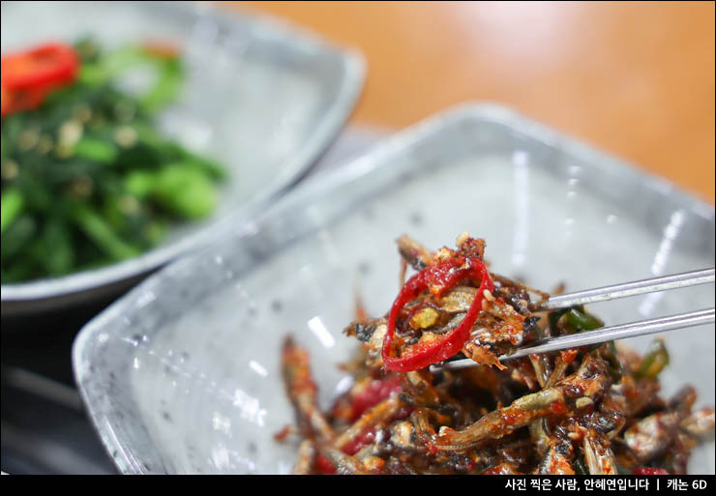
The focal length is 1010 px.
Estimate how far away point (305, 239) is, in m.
0.279
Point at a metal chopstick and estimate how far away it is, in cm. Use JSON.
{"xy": [629, 288], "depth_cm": 20.9}
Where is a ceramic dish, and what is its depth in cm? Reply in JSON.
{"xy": [344, 246], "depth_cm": 28.4}
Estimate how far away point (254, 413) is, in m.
0.251
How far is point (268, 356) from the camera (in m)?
0.260
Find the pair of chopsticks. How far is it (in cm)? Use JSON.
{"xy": [612, 329], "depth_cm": 20.5}
